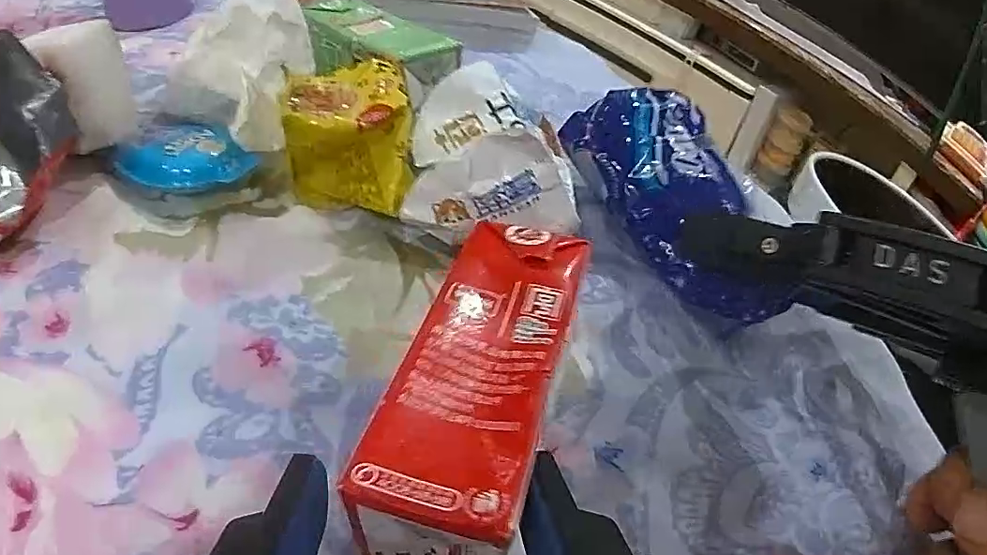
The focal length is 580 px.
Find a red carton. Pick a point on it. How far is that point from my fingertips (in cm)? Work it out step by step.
Where the fingertips would meet: pixel (414, 472), depth ≈ 13.1 cm
Red carton: pixel (468, 399), depth ≈ 10.7 cm
Forward = object depth − fingertip depth = 10.7 − 13.1 = -2.4 cm
Right of the fingertips ≈ 1.0 cm
Down from the fingertips ≈ -2.0 cm
Straight-line distance = √(forward² + right² + down²) = √((-2.4)² + 1.0² + (-2.0)²) = 3.3 cm
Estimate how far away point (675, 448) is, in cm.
16.0
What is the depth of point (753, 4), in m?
1.045
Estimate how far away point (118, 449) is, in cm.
13.1
